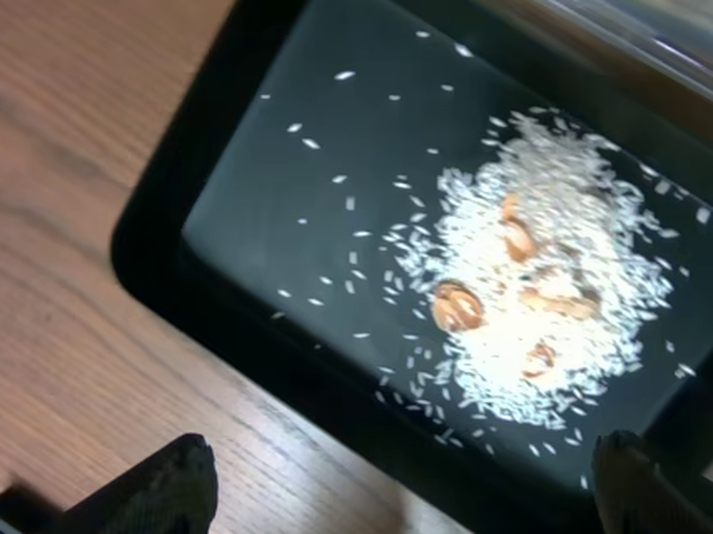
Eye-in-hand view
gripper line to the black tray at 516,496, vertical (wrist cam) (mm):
down: 151
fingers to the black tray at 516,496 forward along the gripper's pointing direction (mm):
125
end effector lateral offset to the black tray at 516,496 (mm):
right: 60
